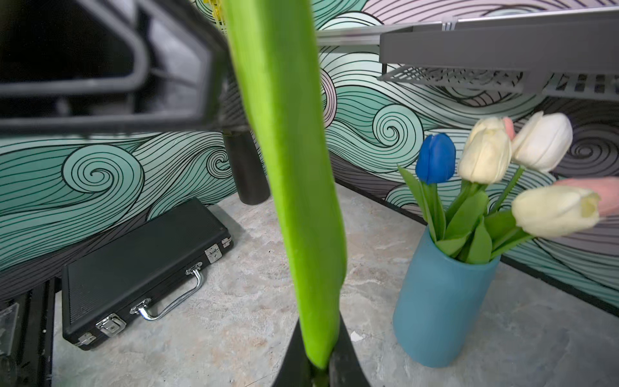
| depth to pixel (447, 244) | 22cm |
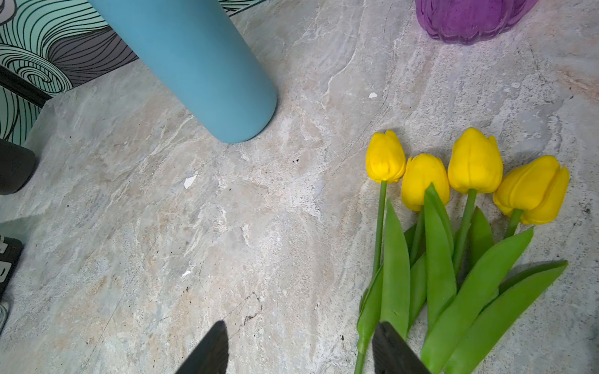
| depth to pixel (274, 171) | 30cm |
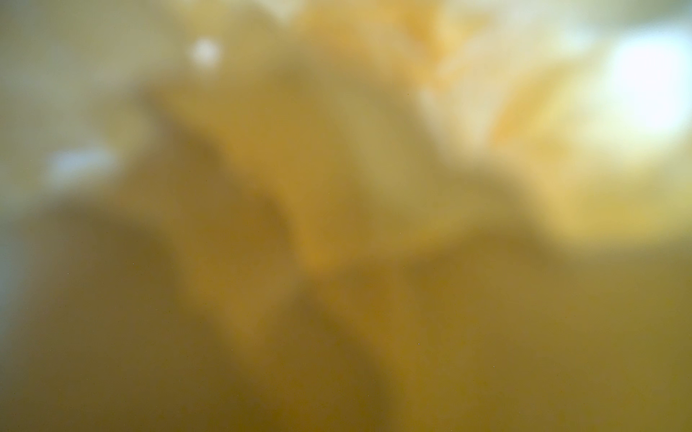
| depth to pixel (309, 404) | 4cm |
